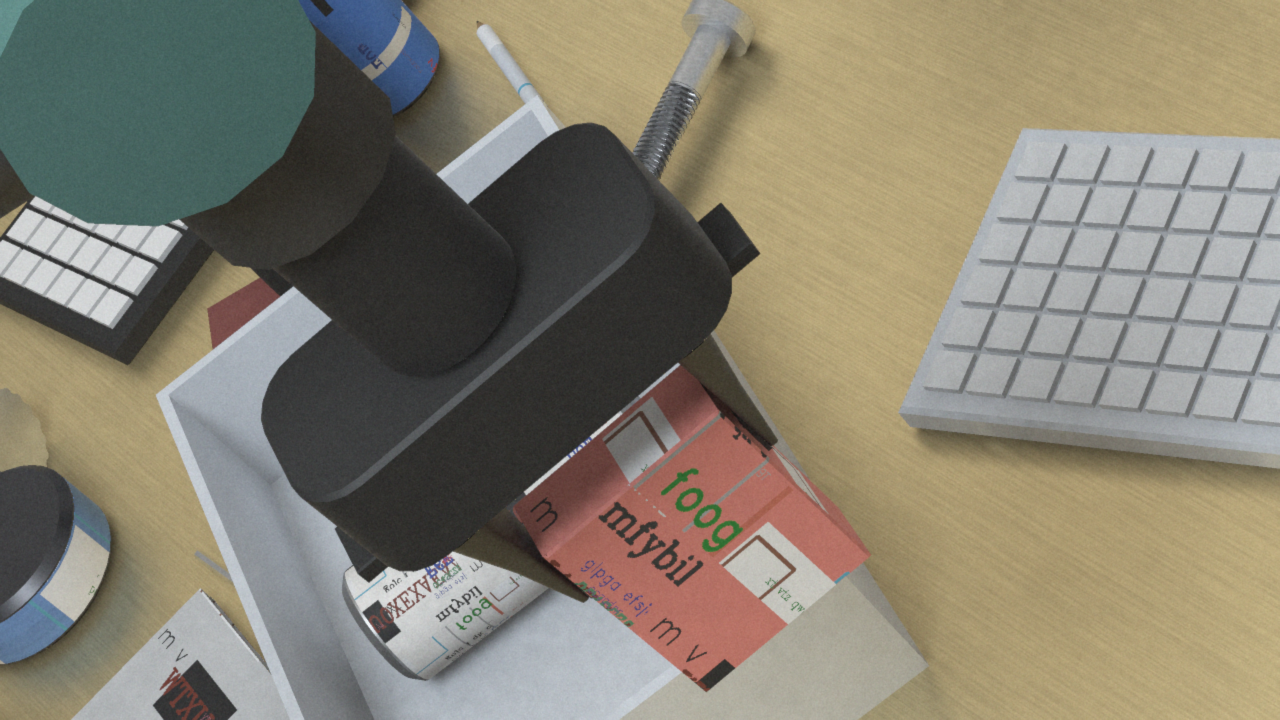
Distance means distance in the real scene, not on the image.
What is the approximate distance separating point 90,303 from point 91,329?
0.014 meters

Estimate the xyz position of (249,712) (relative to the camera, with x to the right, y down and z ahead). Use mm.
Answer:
(-156, 141, 1310)

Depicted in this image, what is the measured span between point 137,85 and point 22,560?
741 mm

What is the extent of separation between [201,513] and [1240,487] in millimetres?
485

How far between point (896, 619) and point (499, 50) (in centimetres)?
41.0

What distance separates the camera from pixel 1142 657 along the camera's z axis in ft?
3.646

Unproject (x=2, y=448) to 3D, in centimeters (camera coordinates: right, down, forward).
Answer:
(-28.3, 3.9, 145.6)

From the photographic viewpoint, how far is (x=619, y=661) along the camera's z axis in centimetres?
123.1

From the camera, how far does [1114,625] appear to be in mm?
1125

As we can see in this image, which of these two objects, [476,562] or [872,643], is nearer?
[872,643]

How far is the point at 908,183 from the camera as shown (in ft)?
4.253

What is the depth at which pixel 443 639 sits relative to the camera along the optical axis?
4.087 feet

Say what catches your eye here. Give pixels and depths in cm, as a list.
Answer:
- box (691,530): 87.3 cm

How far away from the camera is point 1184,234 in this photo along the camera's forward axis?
118.8 centimetres

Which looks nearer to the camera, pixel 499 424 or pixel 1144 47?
pixel 499 424

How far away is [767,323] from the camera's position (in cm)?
129.4

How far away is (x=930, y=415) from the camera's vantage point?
3.955 feet

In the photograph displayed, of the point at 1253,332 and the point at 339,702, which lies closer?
the point at 1253,332
